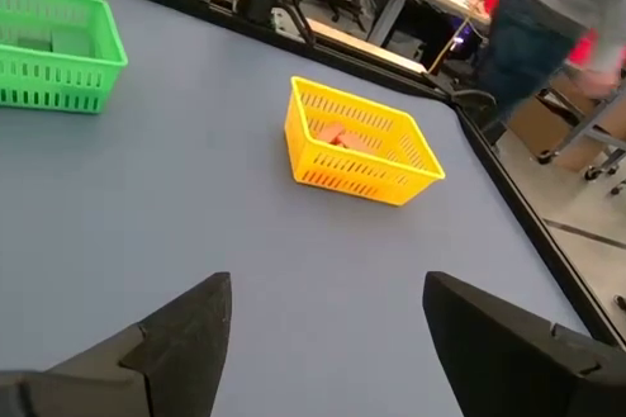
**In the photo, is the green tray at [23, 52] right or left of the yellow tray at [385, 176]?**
Left.

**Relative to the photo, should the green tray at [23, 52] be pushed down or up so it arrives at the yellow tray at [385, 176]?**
Down.

